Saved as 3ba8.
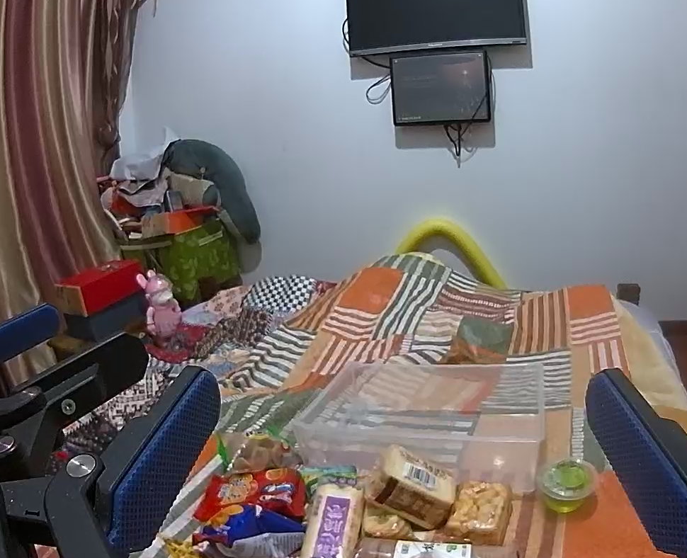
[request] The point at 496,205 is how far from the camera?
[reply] 1.69 meters.
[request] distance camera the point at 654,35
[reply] 1.21 meters.
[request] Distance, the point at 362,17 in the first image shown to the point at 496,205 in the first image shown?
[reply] 0.95 meters.
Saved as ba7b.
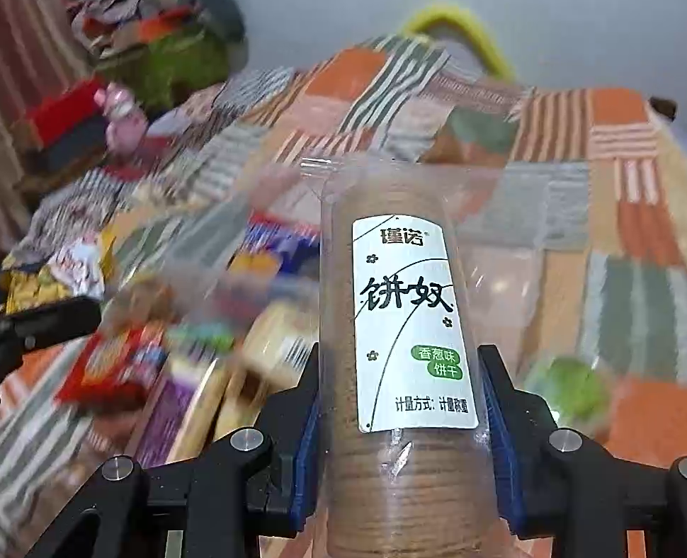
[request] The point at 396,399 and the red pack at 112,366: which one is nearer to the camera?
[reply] The point at 396,399.
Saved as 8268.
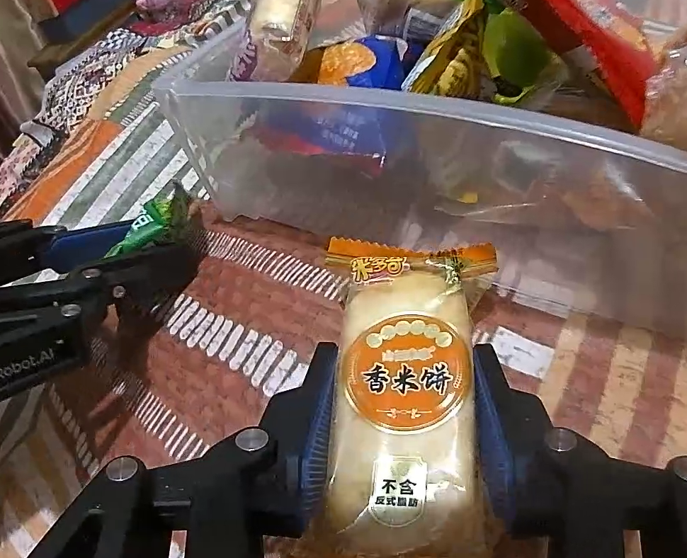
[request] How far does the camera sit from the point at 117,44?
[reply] 0.71 meters.
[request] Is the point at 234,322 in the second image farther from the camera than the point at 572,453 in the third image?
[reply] Yes.
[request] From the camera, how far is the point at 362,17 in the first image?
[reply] 1.55 meters.
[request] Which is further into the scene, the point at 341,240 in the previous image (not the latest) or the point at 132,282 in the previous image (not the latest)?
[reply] The point at 132,282 in the previous image (not the latest).
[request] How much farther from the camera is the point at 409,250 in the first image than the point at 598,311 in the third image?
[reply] 1.73 meters.
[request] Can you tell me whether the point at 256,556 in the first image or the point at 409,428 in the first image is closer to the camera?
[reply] The point at 256,556 in the first image.
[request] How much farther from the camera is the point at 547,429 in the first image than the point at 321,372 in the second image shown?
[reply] 0.35 meters.
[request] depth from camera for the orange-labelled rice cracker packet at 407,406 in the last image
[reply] 0.09 meters.
